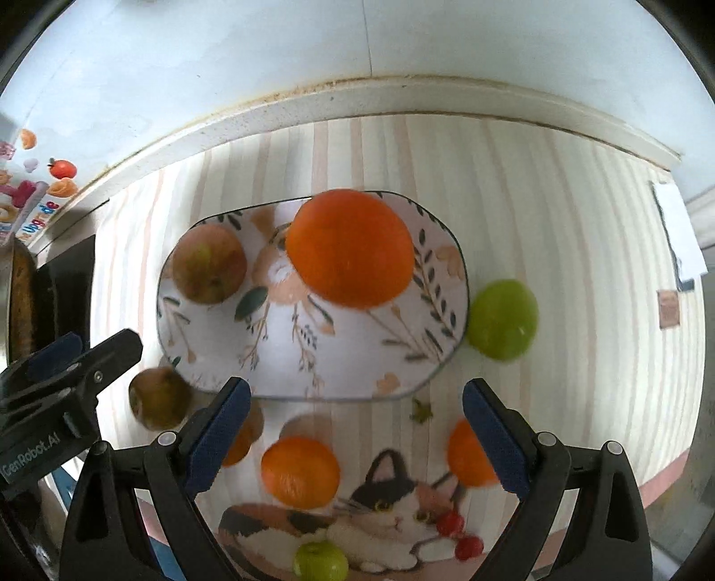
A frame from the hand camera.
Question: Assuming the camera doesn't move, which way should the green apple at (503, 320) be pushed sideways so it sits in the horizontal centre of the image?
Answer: Left

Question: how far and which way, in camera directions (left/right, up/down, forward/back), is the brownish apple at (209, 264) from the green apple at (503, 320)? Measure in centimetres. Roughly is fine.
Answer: Left 20 cm, up 4 cm, forward 1 cm

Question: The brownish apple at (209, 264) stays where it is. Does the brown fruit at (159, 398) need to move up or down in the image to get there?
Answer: Up

